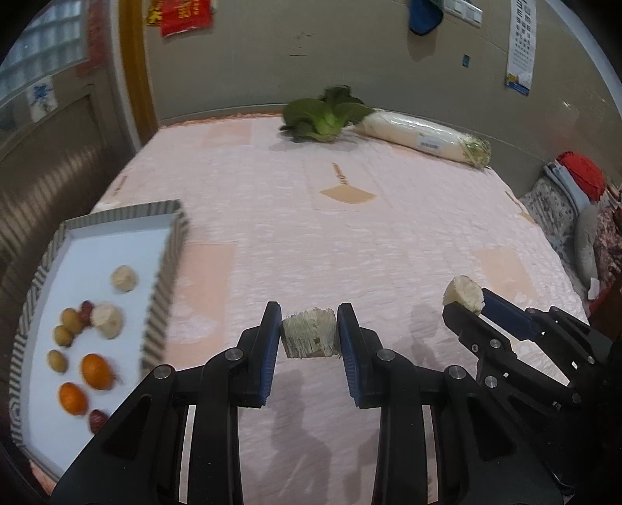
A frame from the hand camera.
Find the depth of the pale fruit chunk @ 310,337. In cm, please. 10.5
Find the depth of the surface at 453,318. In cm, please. 12.8
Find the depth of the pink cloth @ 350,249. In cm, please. 25.3
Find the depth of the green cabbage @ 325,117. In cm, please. 38.5
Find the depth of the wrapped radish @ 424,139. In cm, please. 39.9
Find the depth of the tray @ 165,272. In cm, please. 19.2
